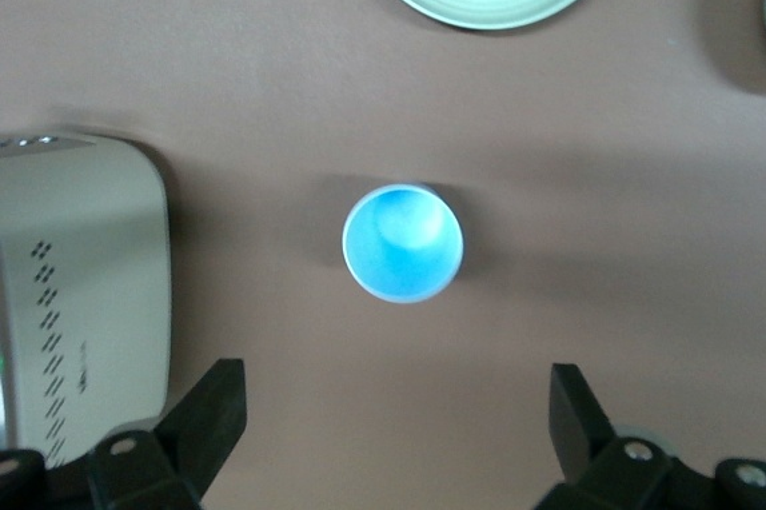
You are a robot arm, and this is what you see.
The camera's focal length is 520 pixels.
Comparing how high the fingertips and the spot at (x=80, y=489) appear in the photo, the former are higher.
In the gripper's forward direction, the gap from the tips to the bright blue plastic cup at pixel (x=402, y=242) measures 0.248 m.
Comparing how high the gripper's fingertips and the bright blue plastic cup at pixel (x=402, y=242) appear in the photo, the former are lower.
